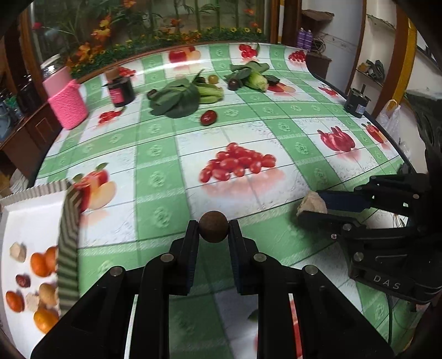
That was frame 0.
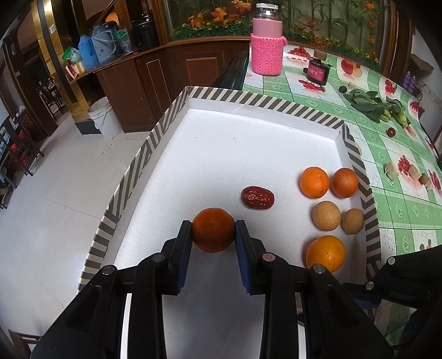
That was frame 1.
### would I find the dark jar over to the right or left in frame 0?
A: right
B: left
B

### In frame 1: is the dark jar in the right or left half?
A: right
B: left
A

